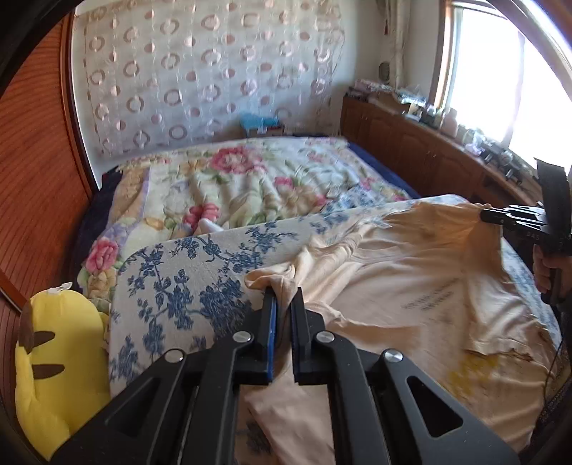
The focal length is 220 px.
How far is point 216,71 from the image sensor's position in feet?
4.26

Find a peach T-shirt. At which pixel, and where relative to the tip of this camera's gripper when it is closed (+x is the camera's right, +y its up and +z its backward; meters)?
(410, 285), offset (0.145, -0.021, -0.088)

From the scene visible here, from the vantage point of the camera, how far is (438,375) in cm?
14.3

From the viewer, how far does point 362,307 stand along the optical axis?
0.649ft

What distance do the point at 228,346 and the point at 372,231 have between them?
0.25 m

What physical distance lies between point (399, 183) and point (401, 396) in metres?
1.13

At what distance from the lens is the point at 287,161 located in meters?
1.02

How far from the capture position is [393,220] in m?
0.30

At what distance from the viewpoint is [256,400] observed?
12.7 centimetres

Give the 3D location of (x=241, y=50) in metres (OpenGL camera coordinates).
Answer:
(-0.337, 1.466, -1.241)

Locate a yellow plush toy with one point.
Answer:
[58,357]

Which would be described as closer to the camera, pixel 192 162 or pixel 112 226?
pixel 112 226

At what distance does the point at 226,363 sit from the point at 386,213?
314 millimetres

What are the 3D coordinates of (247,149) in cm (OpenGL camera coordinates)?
(-19.6, 45.9, -107.7)

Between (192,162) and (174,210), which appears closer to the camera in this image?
(174,210)

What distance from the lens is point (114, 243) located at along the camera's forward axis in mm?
468

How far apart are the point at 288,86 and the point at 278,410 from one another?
2.04 meters

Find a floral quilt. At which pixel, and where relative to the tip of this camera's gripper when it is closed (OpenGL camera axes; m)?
(242, 179), offset (-0.170, 0.271, -0.726)

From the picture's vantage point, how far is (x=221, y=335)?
0.569 ft

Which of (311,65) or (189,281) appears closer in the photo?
(189,281)
